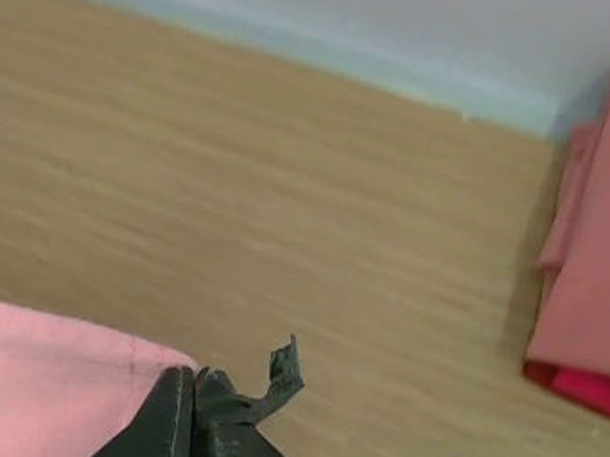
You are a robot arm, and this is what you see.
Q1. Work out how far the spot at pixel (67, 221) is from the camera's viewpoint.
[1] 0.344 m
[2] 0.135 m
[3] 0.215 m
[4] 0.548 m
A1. [4] 0.548 m

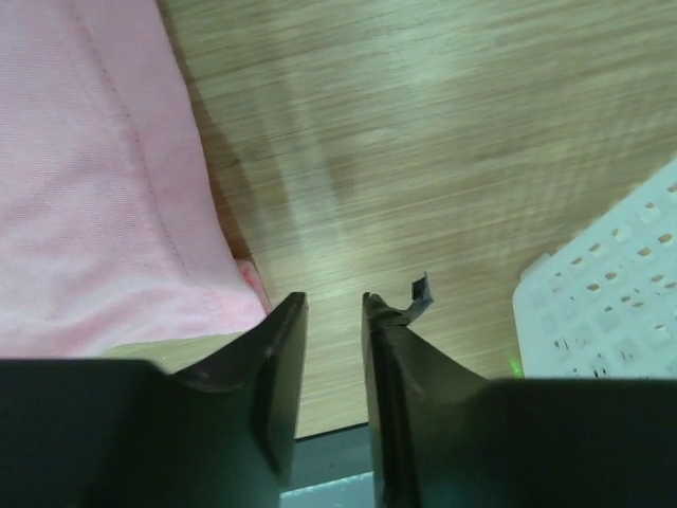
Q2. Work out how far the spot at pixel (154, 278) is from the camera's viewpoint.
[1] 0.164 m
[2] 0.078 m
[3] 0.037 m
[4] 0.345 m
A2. [1] 0.164 m

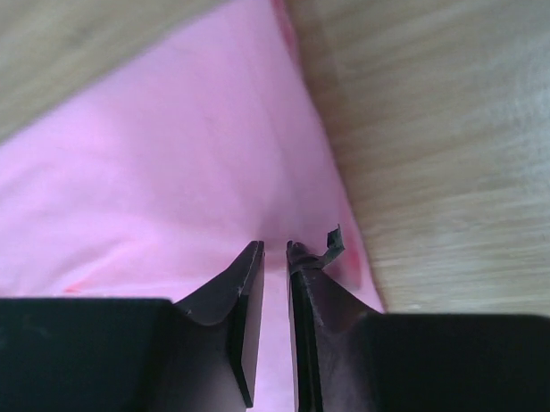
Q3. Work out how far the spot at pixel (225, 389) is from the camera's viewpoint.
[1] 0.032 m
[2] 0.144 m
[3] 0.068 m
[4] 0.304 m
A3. [3] 0.068 m

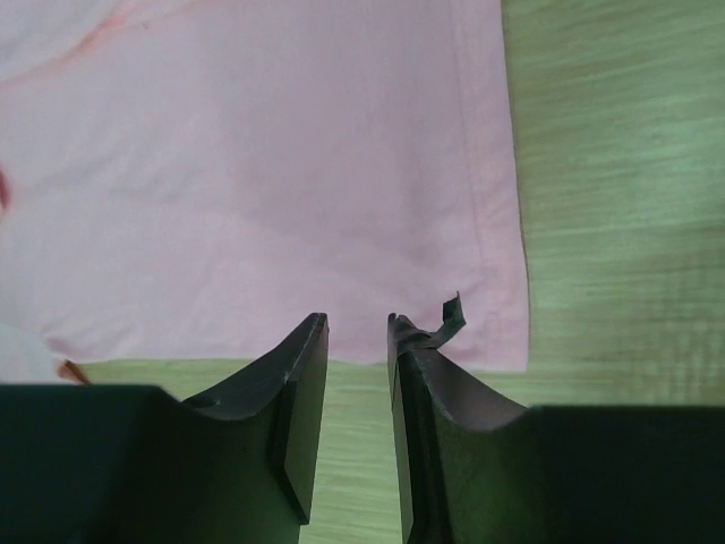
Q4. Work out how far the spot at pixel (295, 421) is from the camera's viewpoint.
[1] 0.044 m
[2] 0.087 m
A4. [2] 0.087 m

